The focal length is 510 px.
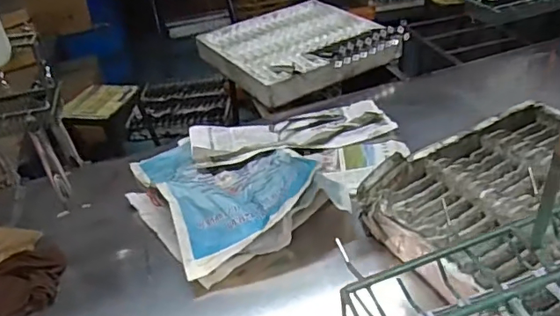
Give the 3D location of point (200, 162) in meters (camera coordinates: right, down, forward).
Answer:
(-0.194, 0.011, 1.266)

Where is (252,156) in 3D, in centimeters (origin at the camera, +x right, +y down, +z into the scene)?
(-6.7, -0.4, 127.7)

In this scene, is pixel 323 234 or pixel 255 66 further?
pixel 255 66

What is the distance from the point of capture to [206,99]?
263.1 centimetres

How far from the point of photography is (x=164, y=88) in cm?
287.2

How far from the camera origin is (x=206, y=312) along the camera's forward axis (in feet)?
3.172

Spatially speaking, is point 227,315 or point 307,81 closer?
point 227,315

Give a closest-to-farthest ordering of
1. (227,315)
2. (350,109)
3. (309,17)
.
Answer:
1. (227,315)
2. (350,109)
3. (309,17)

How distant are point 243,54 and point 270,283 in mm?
942

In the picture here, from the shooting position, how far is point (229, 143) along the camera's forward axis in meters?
1.311

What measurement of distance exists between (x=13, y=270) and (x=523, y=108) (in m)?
1.155

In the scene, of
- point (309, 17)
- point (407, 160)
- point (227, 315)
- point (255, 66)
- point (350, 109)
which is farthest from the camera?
point (309, 17)

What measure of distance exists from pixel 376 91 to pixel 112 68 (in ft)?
4.743

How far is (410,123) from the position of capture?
132.4 cm

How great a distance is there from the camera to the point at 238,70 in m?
1.585

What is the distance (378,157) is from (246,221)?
37.8cm

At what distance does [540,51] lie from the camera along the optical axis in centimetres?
195.7

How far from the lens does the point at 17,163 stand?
1.513 metres

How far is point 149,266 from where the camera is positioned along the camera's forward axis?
1057 millimetres

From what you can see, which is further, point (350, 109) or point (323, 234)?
point (350, 109)

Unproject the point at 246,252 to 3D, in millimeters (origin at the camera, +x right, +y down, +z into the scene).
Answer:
(-67, 189, 1020)

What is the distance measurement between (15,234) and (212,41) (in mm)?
924

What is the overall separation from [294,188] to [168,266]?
11.82 inches
